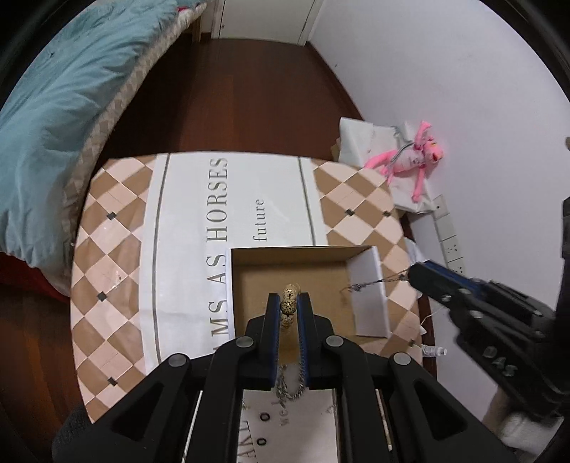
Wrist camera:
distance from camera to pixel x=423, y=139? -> I'd say 25.6in.
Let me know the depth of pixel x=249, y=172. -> I'd say 13.0in.
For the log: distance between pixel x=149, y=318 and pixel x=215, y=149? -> ~32.5in
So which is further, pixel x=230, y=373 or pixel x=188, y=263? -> Pixel x=188, y=263 lies farther out.
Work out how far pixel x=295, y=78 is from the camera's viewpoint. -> About 48.4in from the camera.
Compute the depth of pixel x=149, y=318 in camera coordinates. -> It's about 8.8in away.
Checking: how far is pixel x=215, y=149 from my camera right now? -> About 34.0in from the camera.
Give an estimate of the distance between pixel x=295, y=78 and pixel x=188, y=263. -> Estimated: 60.6in.
